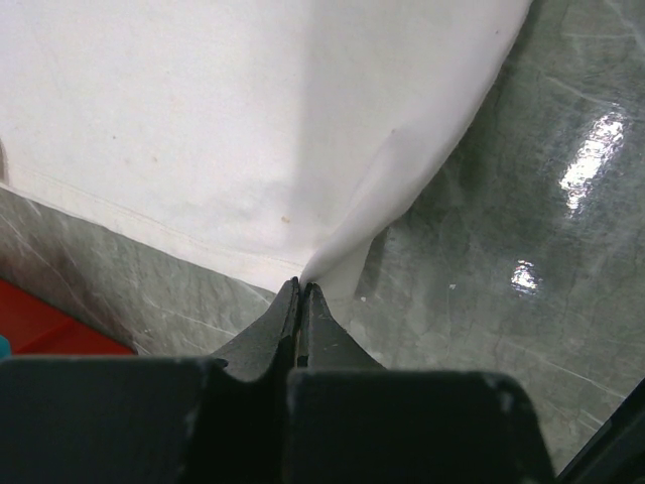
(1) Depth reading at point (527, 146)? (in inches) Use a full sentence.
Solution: Looking through the camera, point (527, 146) is about 5.5 inches away.
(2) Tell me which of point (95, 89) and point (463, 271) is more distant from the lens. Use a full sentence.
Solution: Checking point (95, 89) against point (463, 271), the farther from the camera turns out to be point (95, 89).
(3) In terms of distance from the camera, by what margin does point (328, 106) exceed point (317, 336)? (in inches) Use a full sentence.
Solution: From the camera, point (328, 106) is more distant than point (317, 336) by 2.8 inches.
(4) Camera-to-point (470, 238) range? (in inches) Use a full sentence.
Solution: The camera sees point (470, 238) at a depth of 6.4 inches.
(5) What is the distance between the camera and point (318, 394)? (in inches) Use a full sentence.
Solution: The distance between the lens and point (318, 394) is 1.3 inches.
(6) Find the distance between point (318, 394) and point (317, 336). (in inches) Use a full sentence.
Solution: The direct distance between point (318, 394) and point (317, 336) works out to 2.4 inches.
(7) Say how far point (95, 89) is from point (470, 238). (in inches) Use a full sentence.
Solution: The vector from point (95, 89) to point (470, 238) has a length of 8.2 inches.
